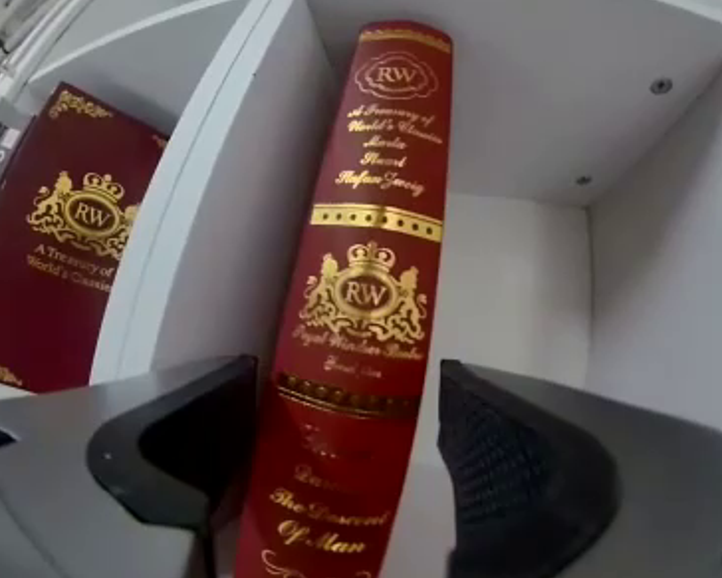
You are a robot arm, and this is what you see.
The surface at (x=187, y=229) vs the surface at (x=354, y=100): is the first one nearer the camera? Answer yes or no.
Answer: Yes.
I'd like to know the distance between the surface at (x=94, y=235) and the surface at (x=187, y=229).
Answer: 21.8 centimetres.
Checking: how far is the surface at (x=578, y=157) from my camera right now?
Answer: 20.7 centimetres.
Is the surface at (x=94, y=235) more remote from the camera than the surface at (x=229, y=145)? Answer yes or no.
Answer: Yes.
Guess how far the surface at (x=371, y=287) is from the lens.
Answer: 9.5 centimetres.
